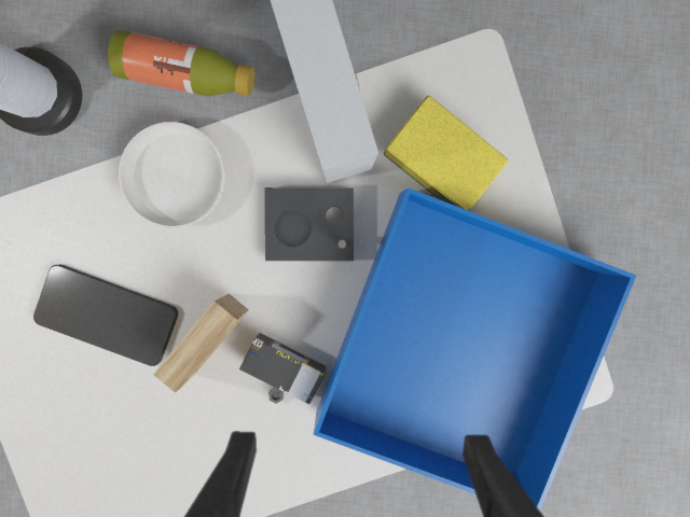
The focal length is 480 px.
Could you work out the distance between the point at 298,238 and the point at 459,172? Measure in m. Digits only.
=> 0.185
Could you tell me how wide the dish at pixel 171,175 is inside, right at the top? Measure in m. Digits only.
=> 0.108
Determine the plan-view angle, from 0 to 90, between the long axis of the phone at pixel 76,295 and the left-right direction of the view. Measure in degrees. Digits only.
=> 21
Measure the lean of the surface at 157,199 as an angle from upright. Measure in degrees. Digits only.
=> 90
